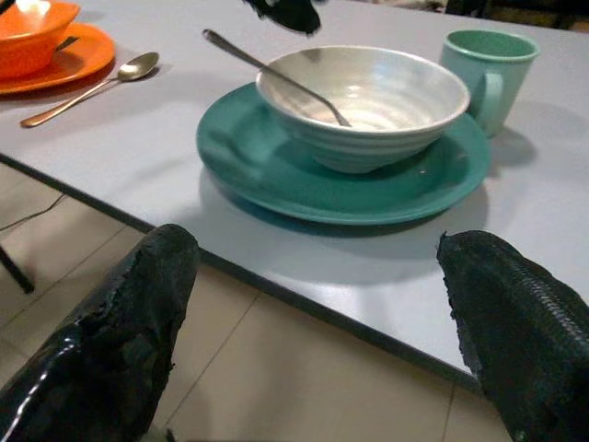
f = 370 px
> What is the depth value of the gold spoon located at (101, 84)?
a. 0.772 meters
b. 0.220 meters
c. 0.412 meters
c. 0.412 meters
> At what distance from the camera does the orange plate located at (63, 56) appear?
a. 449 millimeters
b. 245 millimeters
a. 449 millimeters
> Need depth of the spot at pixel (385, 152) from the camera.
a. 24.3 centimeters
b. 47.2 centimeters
a. 24.3 centimeters
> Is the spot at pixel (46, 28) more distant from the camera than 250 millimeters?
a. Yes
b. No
a. Yes
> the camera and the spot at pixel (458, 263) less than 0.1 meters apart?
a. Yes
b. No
a. Yes
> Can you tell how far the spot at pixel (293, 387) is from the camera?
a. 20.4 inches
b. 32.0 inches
b. 32.0 inches
